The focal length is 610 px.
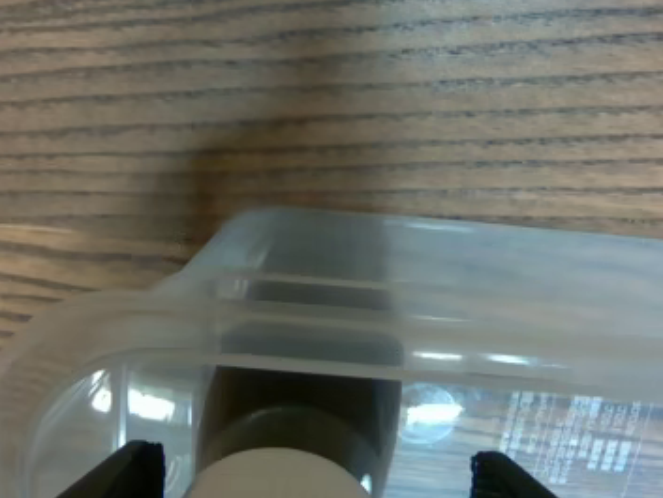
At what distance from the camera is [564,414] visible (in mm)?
182

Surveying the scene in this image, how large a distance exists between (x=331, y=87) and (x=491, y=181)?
0.049 m

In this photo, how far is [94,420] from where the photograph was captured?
186mm

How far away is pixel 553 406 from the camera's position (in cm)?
18.1

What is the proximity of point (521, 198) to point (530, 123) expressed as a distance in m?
0.020

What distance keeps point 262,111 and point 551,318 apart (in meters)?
0.098

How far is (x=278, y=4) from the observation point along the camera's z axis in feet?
0.497

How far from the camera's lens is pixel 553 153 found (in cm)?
16.1

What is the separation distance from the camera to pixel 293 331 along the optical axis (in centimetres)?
17.4

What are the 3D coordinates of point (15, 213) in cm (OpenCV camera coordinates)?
(-8.8, -1.0, 16.7)

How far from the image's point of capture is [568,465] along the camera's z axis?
0.187 meters

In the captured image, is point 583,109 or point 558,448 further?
point 558,448

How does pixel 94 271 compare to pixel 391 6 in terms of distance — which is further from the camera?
pixel 94 271

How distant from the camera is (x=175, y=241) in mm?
169

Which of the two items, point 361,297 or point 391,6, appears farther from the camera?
point 361,297

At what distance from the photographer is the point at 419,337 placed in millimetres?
176

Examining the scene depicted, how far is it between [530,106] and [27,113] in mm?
132

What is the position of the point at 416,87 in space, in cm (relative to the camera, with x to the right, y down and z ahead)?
(2.1, -4.1, 15.7)

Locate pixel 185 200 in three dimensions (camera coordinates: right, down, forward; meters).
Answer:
(-0.040, -0.013, 0.166)

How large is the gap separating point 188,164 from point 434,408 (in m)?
0.100

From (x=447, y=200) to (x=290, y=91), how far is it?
5.0 cm
